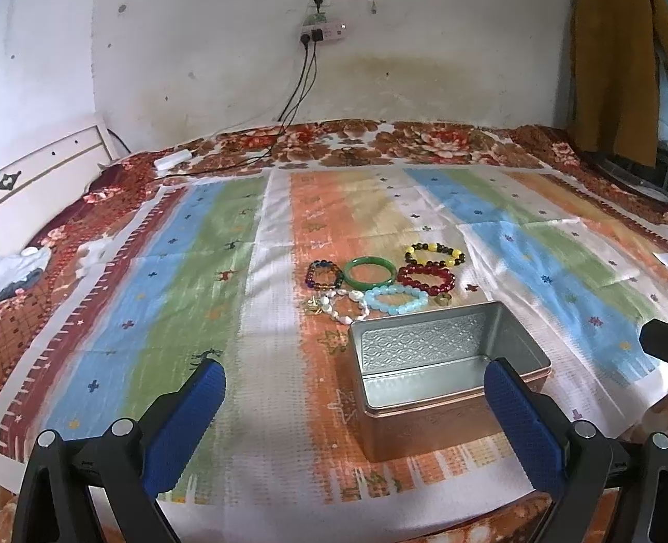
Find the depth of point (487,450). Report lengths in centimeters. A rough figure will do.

20 cm.

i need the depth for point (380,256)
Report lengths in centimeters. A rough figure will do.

47 cm, roughly.

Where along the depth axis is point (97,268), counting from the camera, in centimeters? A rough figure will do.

Roughly 47 cm.

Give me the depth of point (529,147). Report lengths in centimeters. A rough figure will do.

Its depth is about 102 cm.

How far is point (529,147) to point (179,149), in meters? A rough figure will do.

Roughly 1.37 m in a straight line.

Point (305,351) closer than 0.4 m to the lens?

Yes.

